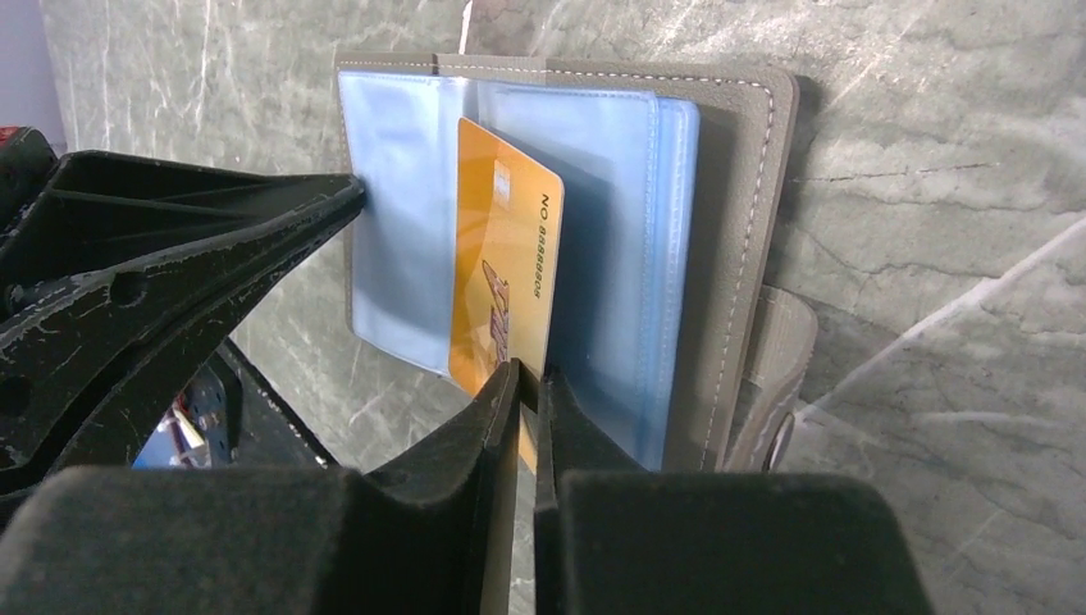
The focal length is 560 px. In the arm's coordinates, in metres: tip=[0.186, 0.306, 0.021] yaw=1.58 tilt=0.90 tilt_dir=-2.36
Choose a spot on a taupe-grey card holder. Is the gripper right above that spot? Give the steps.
Taupe-grey card holder: at (748, 327)
Spot straight below the gripper: (562, 361)
Error right in the image ~ 0.052 m
Error up in the image ~ 0.022 m
Image right, in the arm's axes = (cos(yaw), sin(yaw)) = (cos(1.58), sin(1.58)) = (-0.009, 1.000)
Image up, in the arm's axes = (-sin(yaw), cos(yaw)) = (-1.000, -0.009)
Move = error right * image right + error up * image up = 0.052 * (-0.009, 1.000) + 0.022 * (-1.000, -0.009) = (-0.022, 0.052) m
Goal = tip + move = (0.186, 0.306) + (-0.022, 0.052) = (0.164, 0.358) m
Distance to move = sqrt((-0.022)**2 + 0.052**2) = 0.056 m
Lined up (within 0.02 m)? 0.056 >= 0.02, so no
